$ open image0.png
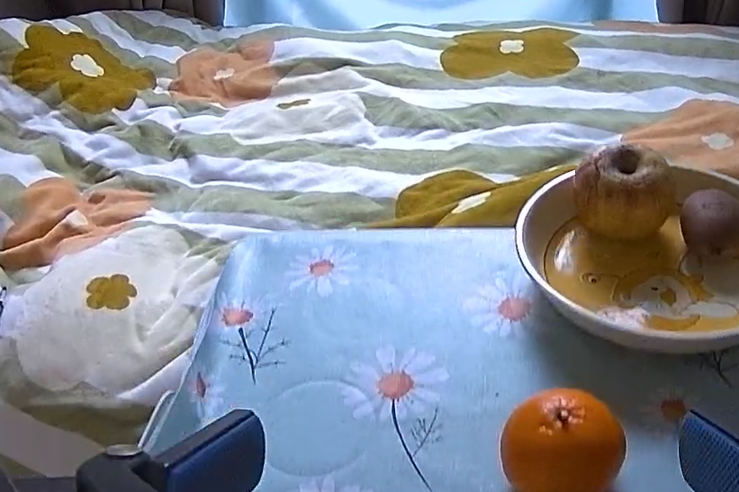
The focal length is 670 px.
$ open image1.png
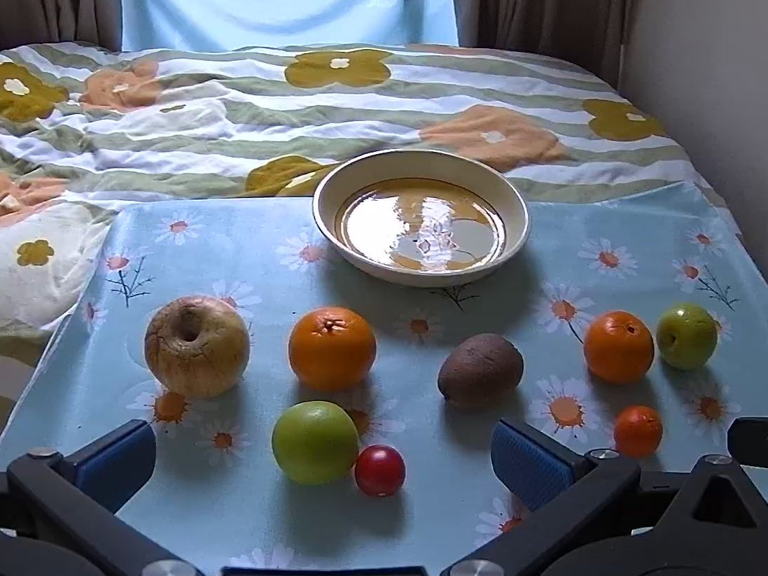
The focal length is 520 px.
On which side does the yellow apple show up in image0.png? right
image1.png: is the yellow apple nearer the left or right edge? left
